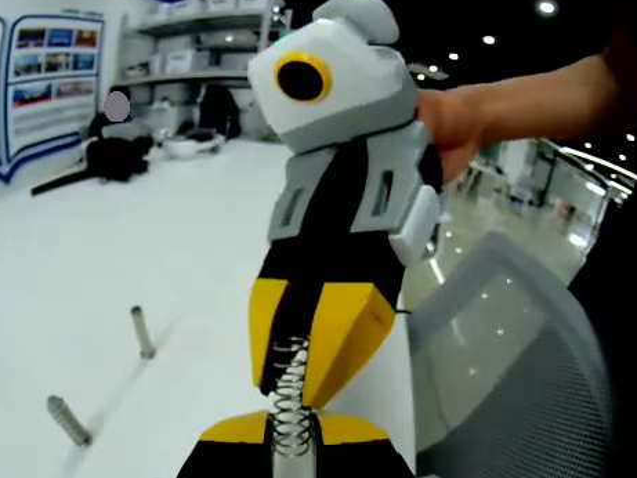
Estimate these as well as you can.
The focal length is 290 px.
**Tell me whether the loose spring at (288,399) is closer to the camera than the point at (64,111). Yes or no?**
Yes.

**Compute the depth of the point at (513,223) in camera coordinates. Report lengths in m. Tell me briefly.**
The camera sees the point at (513,223) at a depth of 4.108 meters.

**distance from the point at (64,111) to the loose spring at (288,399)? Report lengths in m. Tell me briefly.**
The 3D distance between the point at (64,111) and the loose spring at (288,399) comes to 2.627 meters.

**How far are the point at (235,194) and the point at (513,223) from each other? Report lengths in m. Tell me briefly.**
The straight-line distance between the point at (235,194) and the point at (513,223) is 4.858 meters.

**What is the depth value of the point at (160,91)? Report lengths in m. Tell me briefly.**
The distance from the camera to the point at (160,91) is 2.448 meters.

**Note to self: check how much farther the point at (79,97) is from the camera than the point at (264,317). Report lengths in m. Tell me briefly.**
The difference in camera distance, the point at (79,97) minus the point at (264,317), is 1.481 meters.

